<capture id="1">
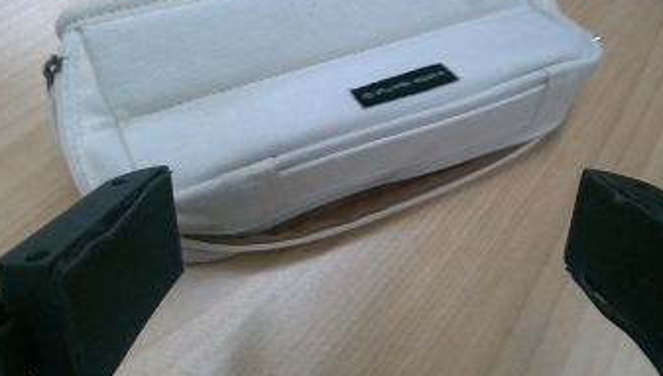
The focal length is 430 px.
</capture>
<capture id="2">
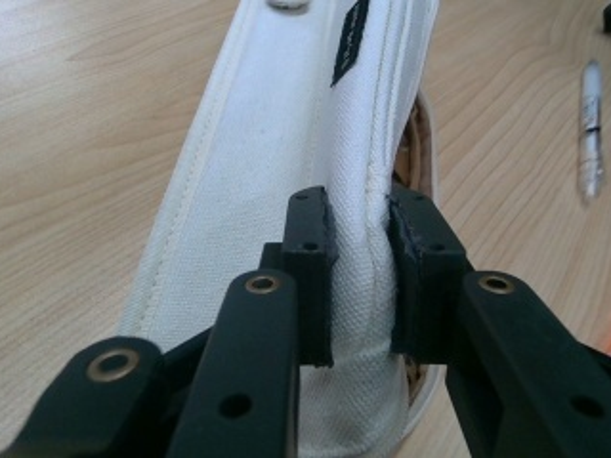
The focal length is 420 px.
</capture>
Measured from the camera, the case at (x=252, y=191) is 19.1 centimetres away.
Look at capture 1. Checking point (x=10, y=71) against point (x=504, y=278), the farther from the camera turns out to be point (x=10, y=71).
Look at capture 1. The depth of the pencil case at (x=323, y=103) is 14.9 centimetres.
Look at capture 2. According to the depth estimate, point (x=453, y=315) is 8.2 centimetres from the camera.
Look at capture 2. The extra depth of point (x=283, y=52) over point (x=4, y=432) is 10.3 centimetres.
